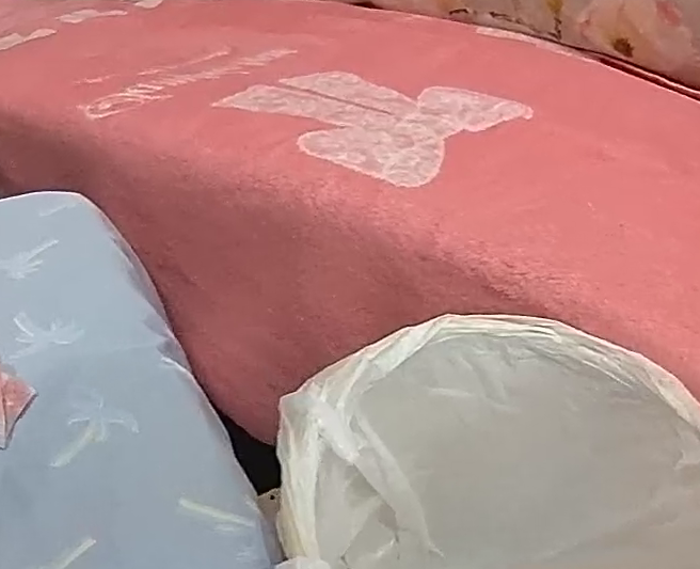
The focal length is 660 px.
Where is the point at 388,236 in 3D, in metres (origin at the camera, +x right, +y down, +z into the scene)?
(0.025, -0.031, 0.428)

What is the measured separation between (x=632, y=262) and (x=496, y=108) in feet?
0.89

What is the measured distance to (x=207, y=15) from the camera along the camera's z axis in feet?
3.02

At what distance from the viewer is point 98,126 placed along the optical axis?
541 millimetres

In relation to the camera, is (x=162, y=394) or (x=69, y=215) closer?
(x=162, y=394)

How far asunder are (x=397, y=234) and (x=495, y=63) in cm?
46.5

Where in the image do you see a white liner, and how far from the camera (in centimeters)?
(538, 504), 41.7 centimeters

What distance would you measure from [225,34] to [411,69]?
26.0 cm

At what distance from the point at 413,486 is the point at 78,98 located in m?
0.46

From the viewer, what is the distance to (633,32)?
2.878 ft

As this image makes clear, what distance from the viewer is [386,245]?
429 mm

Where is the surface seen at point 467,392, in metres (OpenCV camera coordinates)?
(0.072, 0.062, 0.391)

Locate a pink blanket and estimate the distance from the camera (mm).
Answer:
(431, 226), 421 mm

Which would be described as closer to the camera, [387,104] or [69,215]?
[69,215]

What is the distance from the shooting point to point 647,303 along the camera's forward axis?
0.38 m

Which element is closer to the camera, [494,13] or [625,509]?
[625,509]

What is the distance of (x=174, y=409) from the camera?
0.31 metres

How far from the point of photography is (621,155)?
57.9 cm

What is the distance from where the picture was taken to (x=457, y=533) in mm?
442
